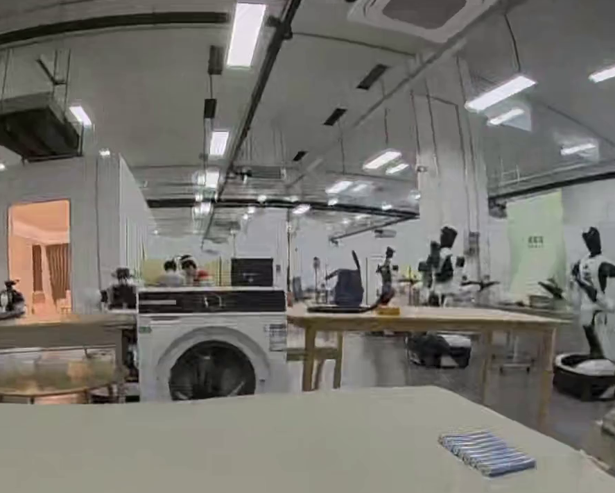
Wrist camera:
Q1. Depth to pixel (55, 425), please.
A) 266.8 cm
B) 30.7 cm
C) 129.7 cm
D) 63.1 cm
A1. D

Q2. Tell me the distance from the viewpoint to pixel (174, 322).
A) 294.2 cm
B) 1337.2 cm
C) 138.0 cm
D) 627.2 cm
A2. C

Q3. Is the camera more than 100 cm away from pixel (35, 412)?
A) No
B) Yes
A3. A

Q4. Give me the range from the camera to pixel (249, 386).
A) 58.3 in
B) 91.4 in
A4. A

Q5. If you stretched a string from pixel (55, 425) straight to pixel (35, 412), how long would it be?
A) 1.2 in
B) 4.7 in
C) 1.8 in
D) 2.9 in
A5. B

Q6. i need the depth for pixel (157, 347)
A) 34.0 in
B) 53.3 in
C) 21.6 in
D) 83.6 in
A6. B

